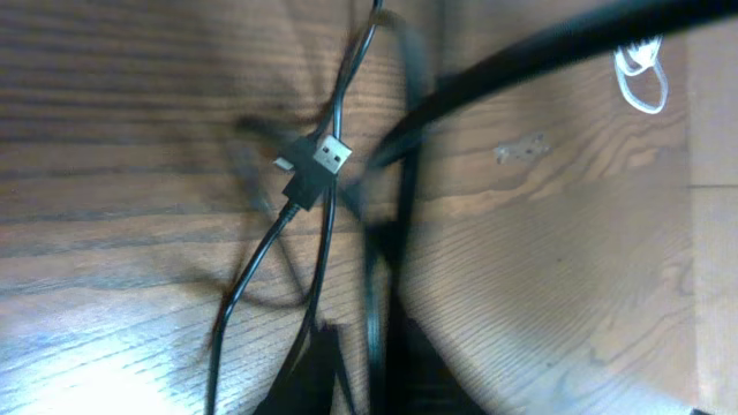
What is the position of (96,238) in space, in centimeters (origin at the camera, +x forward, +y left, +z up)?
(14.4, 10.7, -1.2)

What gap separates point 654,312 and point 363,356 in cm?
51.2

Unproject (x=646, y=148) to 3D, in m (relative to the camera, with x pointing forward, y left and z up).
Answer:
(0.498, -0.369, 0.080)

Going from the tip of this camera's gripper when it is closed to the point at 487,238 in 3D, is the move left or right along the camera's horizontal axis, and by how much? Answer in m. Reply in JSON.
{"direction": "right", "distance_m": 0.091}

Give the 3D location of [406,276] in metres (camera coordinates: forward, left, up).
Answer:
(0.242, -0.022, -0.044)

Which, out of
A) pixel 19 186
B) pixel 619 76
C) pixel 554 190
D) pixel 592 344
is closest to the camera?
pixel 19 186

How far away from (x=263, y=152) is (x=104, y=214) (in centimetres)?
7.1

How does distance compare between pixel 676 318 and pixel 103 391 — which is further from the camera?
pixel 676 318

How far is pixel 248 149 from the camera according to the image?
0.179 metres

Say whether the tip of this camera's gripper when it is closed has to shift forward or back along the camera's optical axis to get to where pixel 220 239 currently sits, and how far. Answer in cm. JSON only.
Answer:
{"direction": "forward", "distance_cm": 7.6}

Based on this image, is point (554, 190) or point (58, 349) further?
point (554, 190)

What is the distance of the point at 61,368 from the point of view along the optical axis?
0.138 metres

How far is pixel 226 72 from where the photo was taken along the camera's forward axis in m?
0.172

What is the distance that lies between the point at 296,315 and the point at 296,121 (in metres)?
0.101

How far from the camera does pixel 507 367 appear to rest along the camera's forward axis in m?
0.312

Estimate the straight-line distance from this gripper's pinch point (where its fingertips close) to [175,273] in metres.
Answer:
0.106

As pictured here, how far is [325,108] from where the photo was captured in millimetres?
204

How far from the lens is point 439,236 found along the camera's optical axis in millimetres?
259

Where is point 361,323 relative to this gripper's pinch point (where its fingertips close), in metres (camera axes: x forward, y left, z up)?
(0.125, 0.005, -0.034)

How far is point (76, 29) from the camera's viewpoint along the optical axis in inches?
5.48

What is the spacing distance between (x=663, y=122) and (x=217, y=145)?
2.043 feet

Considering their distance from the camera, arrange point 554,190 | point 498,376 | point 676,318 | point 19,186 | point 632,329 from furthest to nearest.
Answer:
point 676,318
point 632,329
point 554,190
point 498,376
point 19,186

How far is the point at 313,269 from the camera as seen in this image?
201mm

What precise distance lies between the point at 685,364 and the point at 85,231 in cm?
84.1

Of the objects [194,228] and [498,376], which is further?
[498,376]

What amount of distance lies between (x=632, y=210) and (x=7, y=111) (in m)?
0.572

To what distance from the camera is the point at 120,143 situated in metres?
0.148
